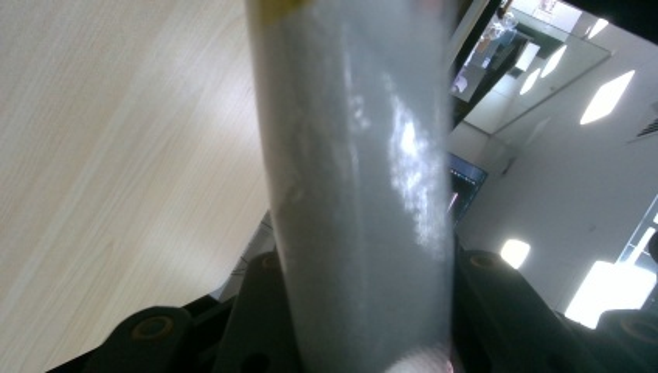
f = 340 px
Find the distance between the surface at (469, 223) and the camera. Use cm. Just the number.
467

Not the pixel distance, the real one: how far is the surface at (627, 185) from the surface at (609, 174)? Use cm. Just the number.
22

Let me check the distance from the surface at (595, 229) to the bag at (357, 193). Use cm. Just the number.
408

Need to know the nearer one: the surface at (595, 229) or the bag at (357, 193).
bag at (357, 193)

